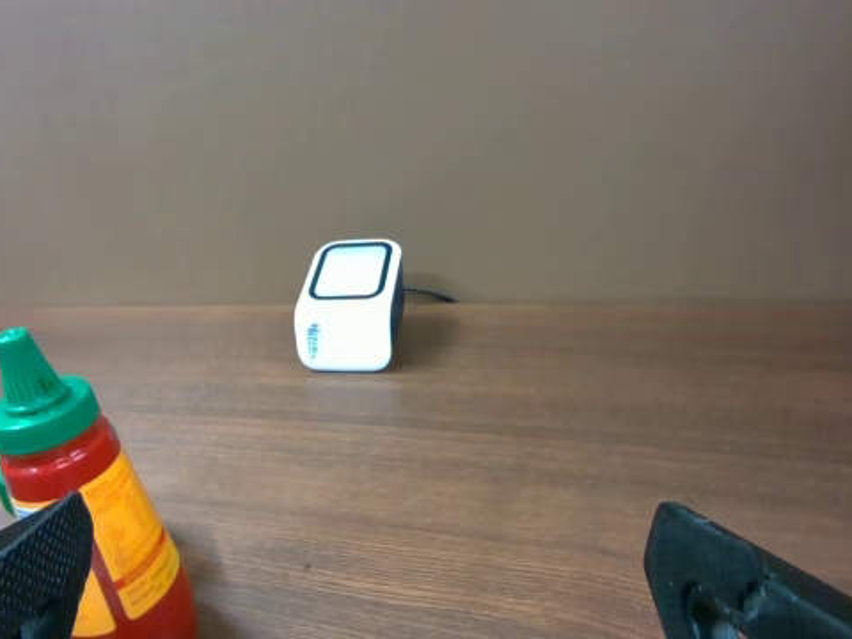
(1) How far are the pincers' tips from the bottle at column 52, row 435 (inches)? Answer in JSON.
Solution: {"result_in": 6.7}
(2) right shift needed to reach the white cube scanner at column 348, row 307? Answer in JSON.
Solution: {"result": false}
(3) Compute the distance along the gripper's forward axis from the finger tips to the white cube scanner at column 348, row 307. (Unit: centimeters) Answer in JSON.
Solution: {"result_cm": 39.6}
